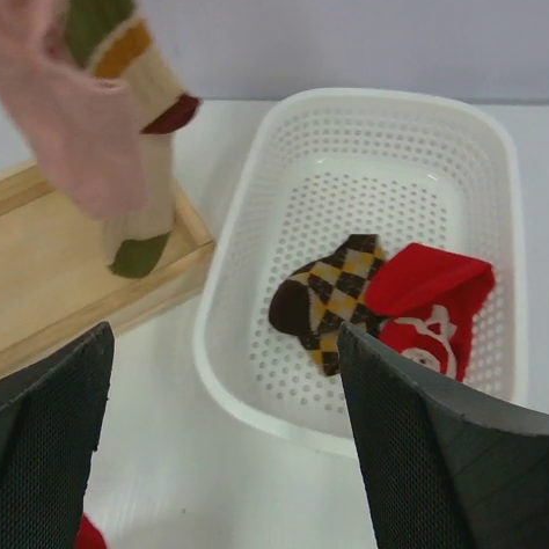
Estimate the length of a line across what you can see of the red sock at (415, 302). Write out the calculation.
Physical span ≈ 8.8 cm
Edge pixels: (369, 288), (471, 321)
Span in pixels = √((471 - 369)² + (321 - 288)²) = 107 px
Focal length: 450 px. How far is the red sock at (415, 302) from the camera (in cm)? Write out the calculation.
Depth = focal length × physical span / span in pixels = 450 × 8.8 / 107 = 37.0 cm
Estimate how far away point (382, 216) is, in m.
0.48
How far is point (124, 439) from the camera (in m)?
0.40
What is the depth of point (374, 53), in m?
0.55
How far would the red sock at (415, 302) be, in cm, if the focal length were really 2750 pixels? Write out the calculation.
Depth = focal length × physical span / span in pixels = 2750 × 8.8 / 107 = 226.2 cm
